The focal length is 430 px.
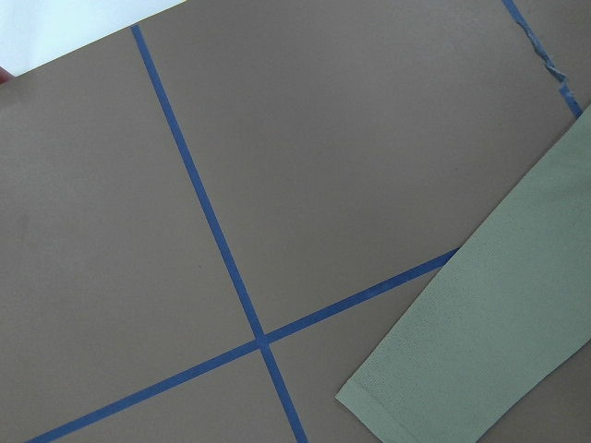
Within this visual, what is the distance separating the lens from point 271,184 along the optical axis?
1.534 ft

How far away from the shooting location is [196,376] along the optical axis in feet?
1.435

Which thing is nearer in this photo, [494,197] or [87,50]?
[494,197]

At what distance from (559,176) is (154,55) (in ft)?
1.536

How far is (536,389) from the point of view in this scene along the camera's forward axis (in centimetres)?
41.2

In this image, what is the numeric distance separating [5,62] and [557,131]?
682mm

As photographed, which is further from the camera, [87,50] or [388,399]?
[87,50]

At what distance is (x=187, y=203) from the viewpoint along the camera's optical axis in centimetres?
47.1

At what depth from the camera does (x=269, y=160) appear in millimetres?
473

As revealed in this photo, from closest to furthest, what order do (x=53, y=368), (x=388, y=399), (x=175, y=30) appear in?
(x=388, y=399)
(x=53, y=368)
(x=175, y=30)

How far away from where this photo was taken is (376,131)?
1.541 feet

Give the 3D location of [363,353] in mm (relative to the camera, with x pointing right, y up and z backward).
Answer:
(67, -130, -430)

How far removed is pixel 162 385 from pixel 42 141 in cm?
31.0

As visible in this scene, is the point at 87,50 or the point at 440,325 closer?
the point at 440,325

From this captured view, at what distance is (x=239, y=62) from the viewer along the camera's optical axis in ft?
1.628

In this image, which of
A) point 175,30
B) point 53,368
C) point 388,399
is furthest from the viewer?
point 175,30

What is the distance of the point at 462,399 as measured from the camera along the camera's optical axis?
0.415 meters

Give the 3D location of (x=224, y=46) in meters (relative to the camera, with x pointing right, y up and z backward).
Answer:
(-0.083, 0.207, -0.501)

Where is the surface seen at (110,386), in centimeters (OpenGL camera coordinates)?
(-19.1, -16.7, -44.2)

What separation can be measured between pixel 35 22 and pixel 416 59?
1.636ft

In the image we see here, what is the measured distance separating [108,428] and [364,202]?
35.0 cm

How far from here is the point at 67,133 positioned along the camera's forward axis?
0.496 meters

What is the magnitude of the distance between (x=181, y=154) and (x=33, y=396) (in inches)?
11.73
